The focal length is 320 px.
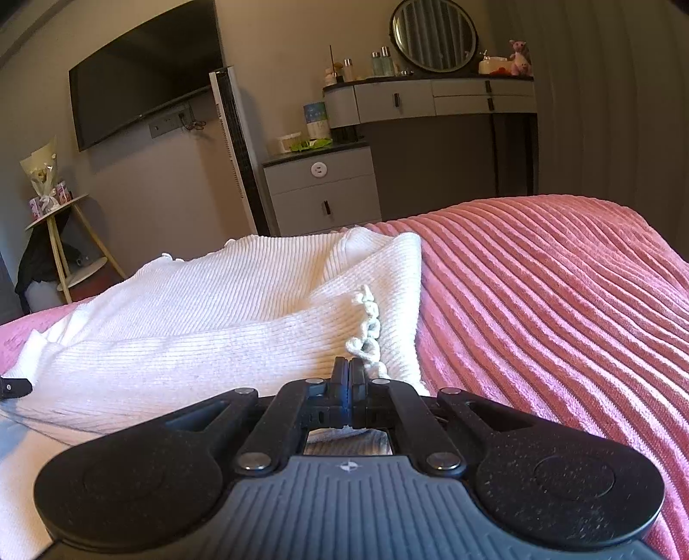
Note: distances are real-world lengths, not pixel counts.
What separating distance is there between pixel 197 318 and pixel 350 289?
0.409ft

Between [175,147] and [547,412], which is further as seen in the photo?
[175,147]

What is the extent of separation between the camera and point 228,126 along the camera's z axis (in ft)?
3.693

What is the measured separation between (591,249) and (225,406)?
0.267 m

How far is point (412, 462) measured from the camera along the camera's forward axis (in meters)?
0.057

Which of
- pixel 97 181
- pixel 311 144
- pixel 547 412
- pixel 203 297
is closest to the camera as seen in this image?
pixel 547 412

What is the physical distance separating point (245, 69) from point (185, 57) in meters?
0.335

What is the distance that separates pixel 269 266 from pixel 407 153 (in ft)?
4.579

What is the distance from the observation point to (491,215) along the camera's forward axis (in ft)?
0.876

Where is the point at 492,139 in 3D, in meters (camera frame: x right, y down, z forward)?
(0.743, -0.790, 1.423)

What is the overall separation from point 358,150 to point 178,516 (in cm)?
116.5

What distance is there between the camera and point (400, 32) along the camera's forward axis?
1.095 metres

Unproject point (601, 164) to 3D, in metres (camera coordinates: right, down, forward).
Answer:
(0.844, -0.424, 0.768)

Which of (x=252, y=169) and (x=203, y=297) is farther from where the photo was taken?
(x=252, y=169)

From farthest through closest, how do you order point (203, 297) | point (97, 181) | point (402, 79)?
point (97, 181) > point (402, 79) > point (203, 297)

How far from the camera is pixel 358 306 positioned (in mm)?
179

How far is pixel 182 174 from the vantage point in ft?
4.774

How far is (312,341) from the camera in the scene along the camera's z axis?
6.76 inches

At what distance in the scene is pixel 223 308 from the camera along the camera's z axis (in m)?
0.240

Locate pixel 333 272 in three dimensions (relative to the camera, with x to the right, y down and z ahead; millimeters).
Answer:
(-12, -14, 235)

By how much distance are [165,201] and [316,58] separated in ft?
3.549

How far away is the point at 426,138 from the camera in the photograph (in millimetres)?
1424

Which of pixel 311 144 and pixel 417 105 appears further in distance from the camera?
pixel 311 144
